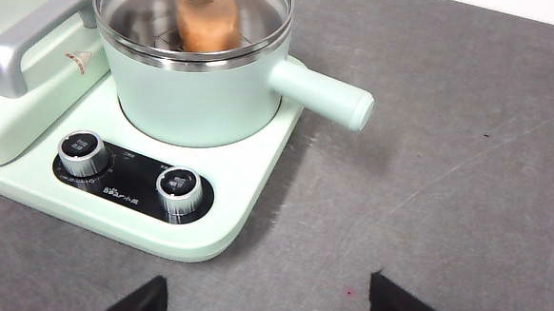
In a sideways sweep starting at the far left edge of the camera view, does the gripper line up with the lid at (135, 7) before or after its current spot?
Before
If the camera image were accidentally flipped horizontally twice, which side of the gripper would the lid at (135, 7) be on, left or right?
Left
